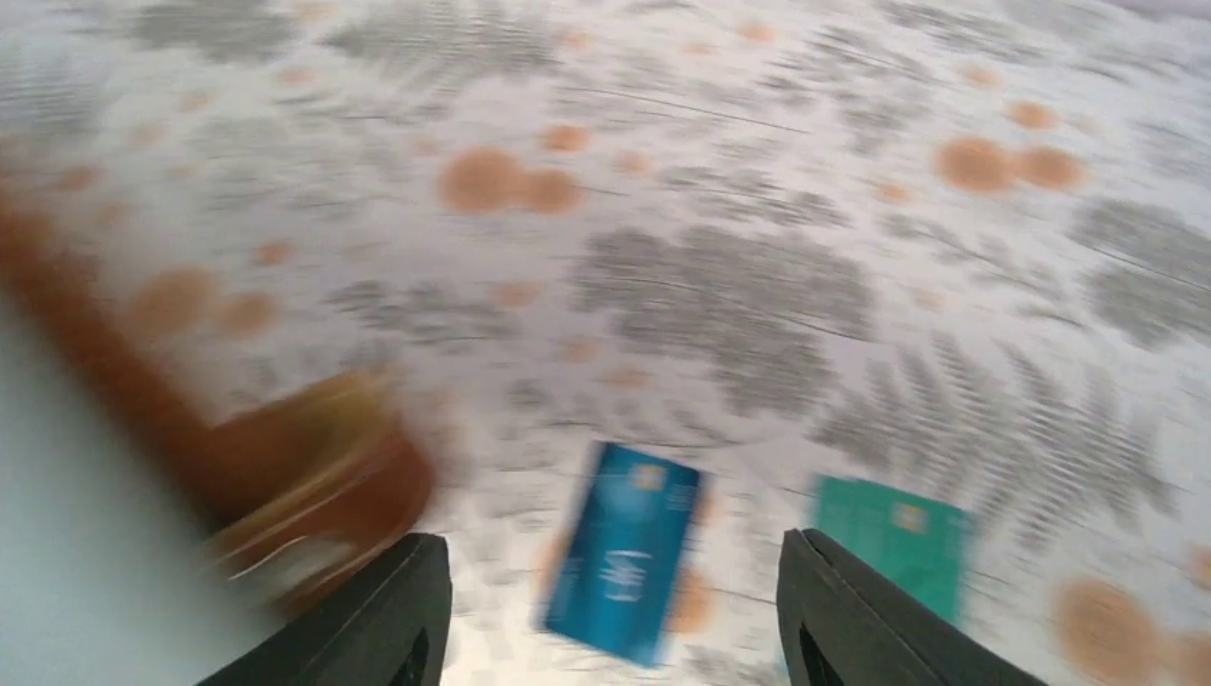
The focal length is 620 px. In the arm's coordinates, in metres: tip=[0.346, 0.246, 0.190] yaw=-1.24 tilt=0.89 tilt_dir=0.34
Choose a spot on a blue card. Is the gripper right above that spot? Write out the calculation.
Blue card: pixel (611, 596)
Where the gripper would land: (633, 613)
Offset right in the image ~ -0.009 m
Offset up in the image ~ 0.006 m
Image right, in the arm's axes = (cos(yaw), sin(yaw)) = (cos(-1.24), sin(-1.24)) = (0.325, -0.946)
Image up, in the arm's axes = (-sin(yaw), cos(yaw)) = (0.946, 0.325)
Move = offset right * image right + offset up * image up = -0.009 * (0.325, -0.946) + 0.006 * (0.946, 0.325) = (0.003, 0.010) m
New position = tip + move = (0.346, 0.246) + (0.003, 0.010) = (0.349, 0.256) m
Distance to move = sqrt(0.003**2 + 0.010**2) = 0.010 m
Lined up (within 0.02 m)? 0.010 < 0.02, so yes
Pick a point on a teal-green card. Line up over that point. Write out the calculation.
Teal-green card: pixel (901, 529)
Where the gripper would land: (633, 613)
Offset right in the image ~ 0.117 m
Offset up in the image ~ 0.033 m
Image right, in the arm's axes = (cos(yaw), sin(yaw)) = (cos(-1.24), sin(-1.24)) = (0.325, -0.946)
Image up, in the arm's axes = (-sin(yaw), cos(yaw)) = (0.946, 0.325)
Move = offset right * image right + offset up * image up = 0.117 * (0.325, -0.946) + 0.033 * (0.946, 0.325) = (0.069, -0.100) m
New position = tip + move = (0.346, 0.246) + (0.069, -0.100) = (0.415, 0.146) m
Distance to move = sqrt(0.069**2 + (-0.100)**2) = 0.121 m
Already lined up (within 0.02 m)? 0.121 >= 0.02, so no
